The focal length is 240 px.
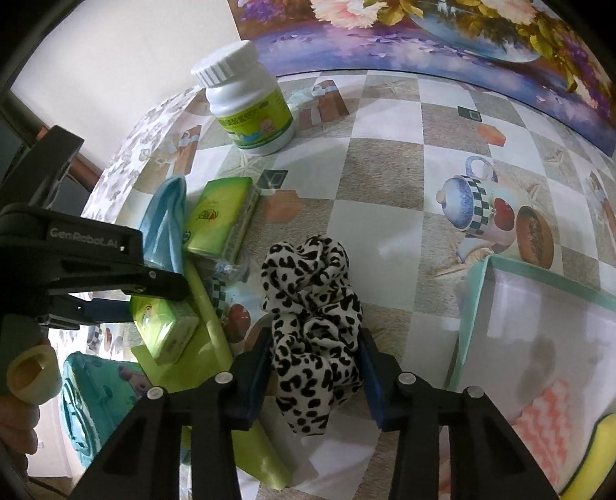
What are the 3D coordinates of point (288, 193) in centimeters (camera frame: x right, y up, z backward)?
(-1.8, 6.0, -17.4)

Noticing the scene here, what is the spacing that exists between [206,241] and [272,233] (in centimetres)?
4.7

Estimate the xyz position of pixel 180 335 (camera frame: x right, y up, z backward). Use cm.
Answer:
(-8.8, -4.4, -13.7)

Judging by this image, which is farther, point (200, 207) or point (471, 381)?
point (200, 207)

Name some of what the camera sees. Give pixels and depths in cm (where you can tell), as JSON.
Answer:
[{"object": "floral painting", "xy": [442, 34]}, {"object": "leopard-print scrunchie", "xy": [312, 307], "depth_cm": 11.4}, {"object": "yellow sponge", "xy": [593, 453]}, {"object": "yellow-green cloth", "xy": [216, 327], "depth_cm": 14.4}, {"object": "white pill bottle", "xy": [248, 98], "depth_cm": 13.4}, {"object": "mint-rimmed box", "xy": [481, 292]}]

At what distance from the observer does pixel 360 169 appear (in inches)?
6.50

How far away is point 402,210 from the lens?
14.7cm

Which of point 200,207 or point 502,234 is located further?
point 200,207

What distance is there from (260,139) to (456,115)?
0.187 m

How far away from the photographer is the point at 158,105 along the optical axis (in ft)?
1.254

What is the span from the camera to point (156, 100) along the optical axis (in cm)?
39.2

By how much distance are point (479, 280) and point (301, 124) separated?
203 mm

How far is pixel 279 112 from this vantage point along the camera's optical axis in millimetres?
160

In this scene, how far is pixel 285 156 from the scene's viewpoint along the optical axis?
18.9 centimetres

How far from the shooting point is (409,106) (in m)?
0.175

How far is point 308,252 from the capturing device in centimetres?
11.8

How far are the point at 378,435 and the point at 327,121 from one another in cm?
25.2

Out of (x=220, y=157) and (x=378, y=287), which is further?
(x=220, y=157)
